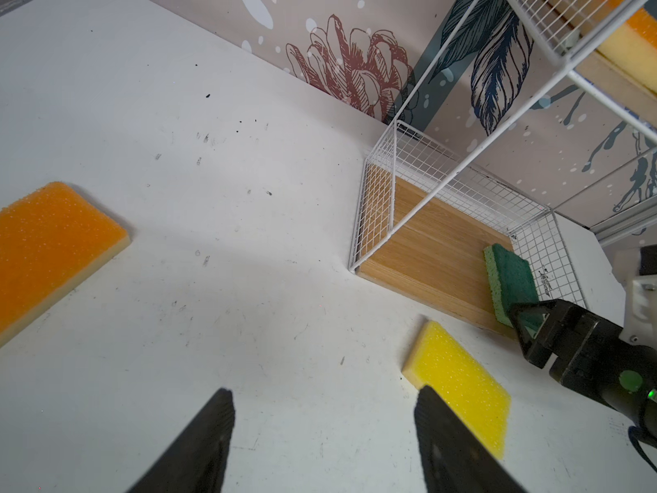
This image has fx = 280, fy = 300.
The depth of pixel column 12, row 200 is 217 millimetres.
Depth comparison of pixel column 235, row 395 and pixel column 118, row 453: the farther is pixel column 235, row 395.
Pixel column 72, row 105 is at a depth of 276 millimetres.
